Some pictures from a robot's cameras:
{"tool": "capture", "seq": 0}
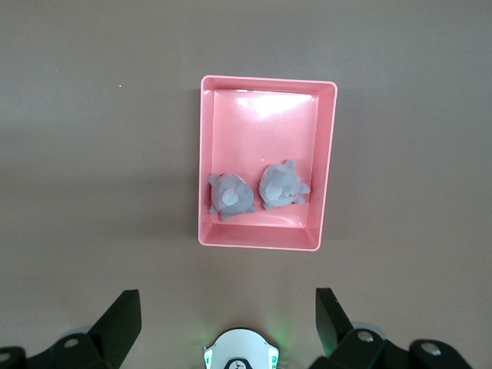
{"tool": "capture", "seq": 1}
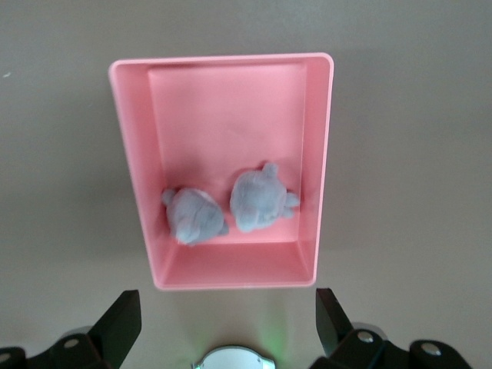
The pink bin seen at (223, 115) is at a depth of 17 inches.
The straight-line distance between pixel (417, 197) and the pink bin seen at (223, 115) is 14 inches.
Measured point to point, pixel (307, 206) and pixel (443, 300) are 15 inches apart.
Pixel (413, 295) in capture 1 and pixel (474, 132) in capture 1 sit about 13 inches from each other.
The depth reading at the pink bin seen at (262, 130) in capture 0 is 25 inches.
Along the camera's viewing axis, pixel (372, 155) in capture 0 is 25 inches out.
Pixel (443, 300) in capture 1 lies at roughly 23 inches from the camera.
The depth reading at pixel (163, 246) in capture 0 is 28 inches.
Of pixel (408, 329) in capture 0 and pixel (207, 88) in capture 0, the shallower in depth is pixel (207, 88) in capture 0.
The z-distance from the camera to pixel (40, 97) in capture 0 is 25 inches.
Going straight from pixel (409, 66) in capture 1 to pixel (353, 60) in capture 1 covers 3 inches.
